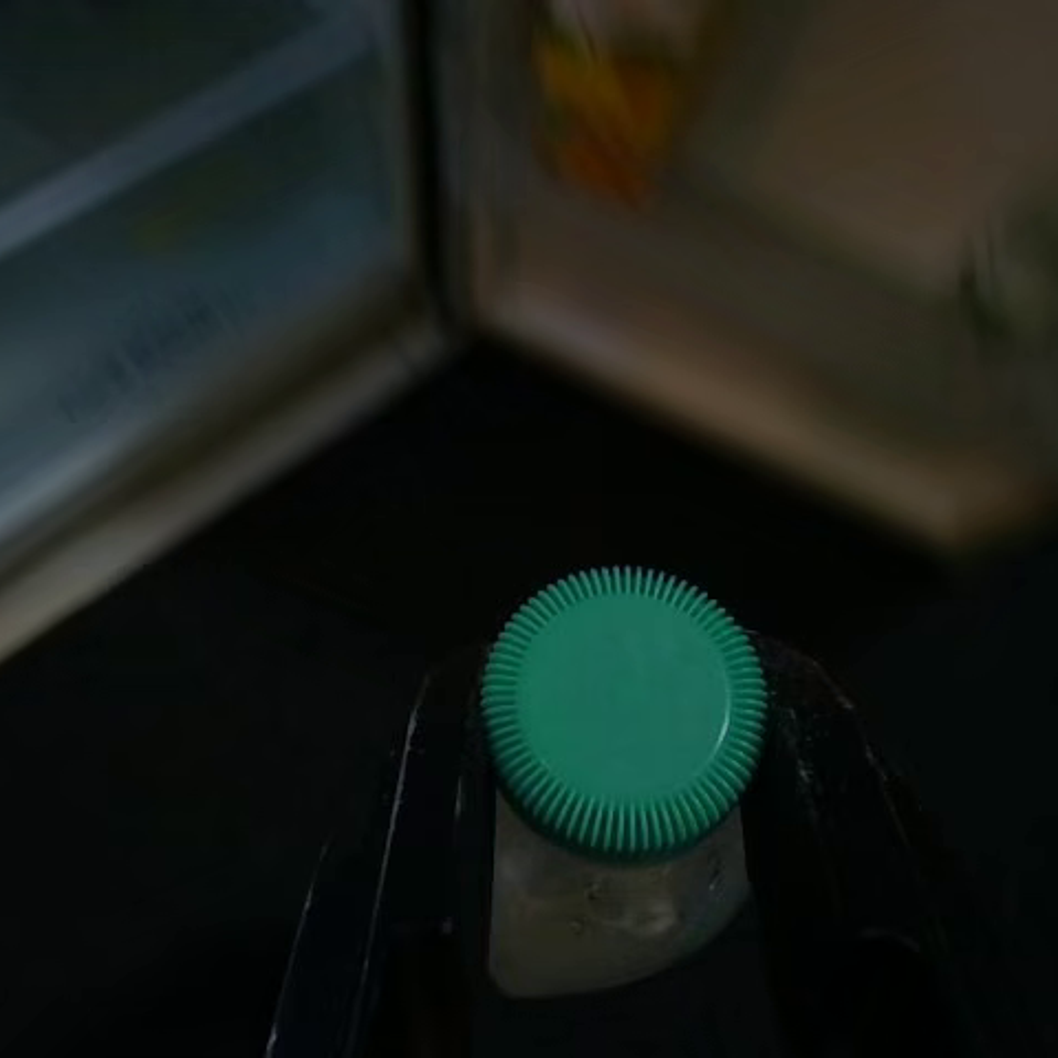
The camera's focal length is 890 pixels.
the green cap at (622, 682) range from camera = 84 millimeters.
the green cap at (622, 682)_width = 26 millimeters.
